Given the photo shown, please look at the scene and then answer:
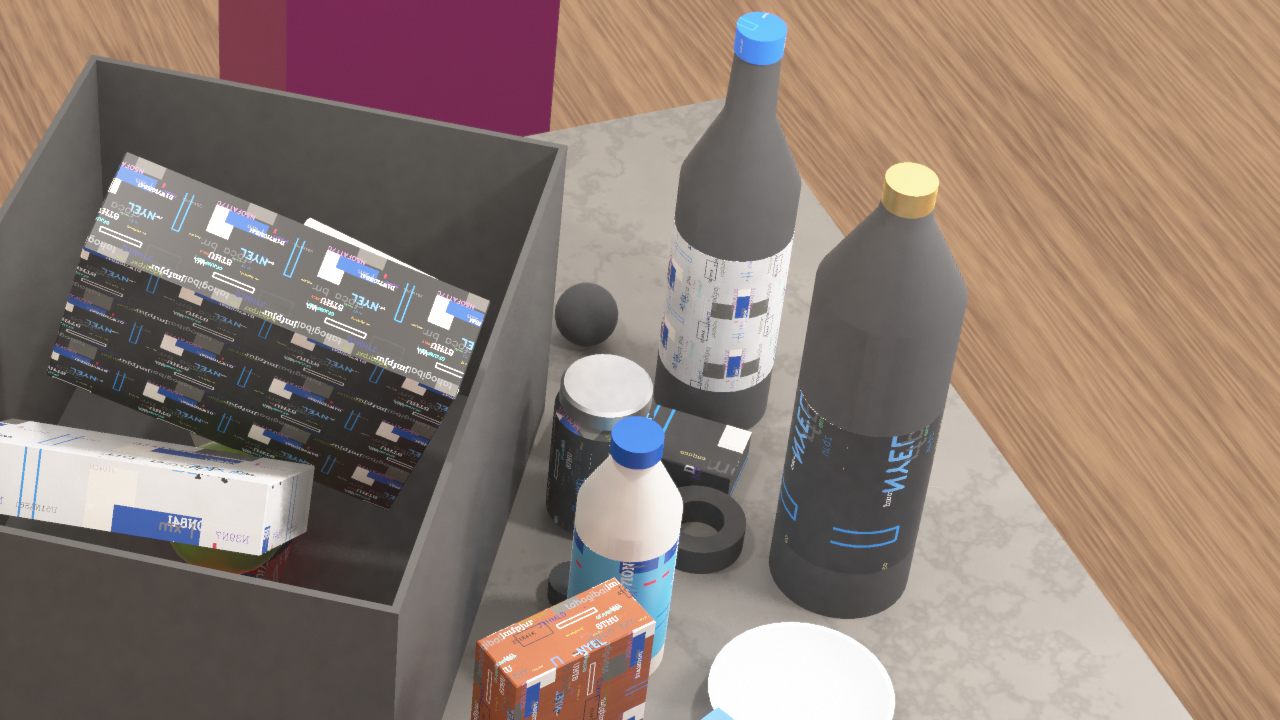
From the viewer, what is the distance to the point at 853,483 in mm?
1697

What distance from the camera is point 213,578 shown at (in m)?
1.457

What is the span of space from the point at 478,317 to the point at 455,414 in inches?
13.67

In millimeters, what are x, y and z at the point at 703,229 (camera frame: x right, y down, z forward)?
(39, -80, 1777)

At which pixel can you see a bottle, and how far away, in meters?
(869,406), 1.655 meters

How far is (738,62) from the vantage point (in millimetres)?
1721

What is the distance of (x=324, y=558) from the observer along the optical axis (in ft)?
5.808

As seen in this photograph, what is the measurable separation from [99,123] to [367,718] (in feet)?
1.597

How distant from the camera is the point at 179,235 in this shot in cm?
150.3

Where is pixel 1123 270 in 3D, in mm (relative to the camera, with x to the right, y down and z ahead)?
(574, -106, 3422)

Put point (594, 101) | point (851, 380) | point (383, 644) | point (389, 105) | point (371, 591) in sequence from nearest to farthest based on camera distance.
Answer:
point (383, 644) < point (851, 380) < point (371, 591) < point (389, 105) < point (594, 101)

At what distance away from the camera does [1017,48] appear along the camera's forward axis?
374.2cm

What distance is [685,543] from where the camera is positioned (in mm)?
1784

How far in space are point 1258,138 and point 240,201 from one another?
7.705ft

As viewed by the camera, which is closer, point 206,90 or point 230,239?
point 230,239

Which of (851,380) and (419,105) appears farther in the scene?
(419,105)

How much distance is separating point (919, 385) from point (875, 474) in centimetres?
7.0

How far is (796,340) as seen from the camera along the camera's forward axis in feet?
6.442
